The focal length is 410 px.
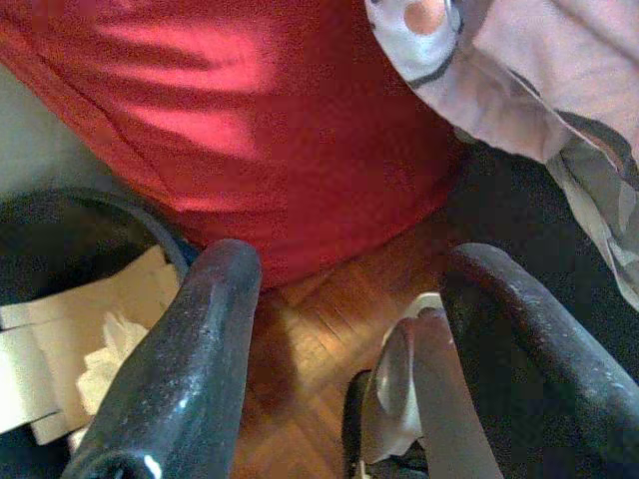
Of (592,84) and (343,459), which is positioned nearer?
(592,84)

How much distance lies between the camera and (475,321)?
8.5 cm

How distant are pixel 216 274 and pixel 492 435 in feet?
0.204

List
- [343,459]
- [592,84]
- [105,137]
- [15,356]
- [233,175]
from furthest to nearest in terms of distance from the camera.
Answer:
[343,459] > [15,356] > [233,175] > [105,137] > [592,84]

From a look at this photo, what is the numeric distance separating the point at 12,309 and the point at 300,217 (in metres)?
0.345

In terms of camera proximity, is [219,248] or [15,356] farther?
[15,356]

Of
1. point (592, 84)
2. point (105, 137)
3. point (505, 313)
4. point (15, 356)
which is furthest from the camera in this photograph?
point (15, 356)

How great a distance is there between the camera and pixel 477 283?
0.275 feet

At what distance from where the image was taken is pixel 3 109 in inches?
13.52

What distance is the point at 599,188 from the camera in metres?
0.342

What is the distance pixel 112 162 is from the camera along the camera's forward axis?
340mm

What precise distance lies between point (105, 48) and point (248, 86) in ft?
0.325

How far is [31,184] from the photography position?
41.2 centimetres

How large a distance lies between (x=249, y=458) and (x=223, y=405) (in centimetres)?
56.9

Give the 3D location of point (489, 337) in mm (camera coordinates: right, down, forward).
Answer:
(34, 19, 78)

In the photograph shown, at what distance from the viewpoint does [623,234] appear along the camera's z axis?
342 millimetres

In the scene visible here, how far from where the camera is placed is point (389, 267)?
624 mm

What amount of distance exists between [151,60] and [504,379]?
0.863 feet

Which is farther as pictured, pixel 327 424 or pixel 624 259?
pixel 327 424

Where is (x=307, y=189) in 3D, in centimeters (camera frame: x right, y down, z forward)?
(-1.3, -5.3, 43.3)

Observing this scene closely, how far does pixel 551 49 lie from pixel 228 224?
1.068 ft

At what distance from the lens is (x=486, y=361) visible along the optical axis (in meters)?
0.079

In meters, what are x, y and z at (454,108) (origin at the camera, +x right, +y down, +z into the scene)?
(0.110, -0.105, 0.321)
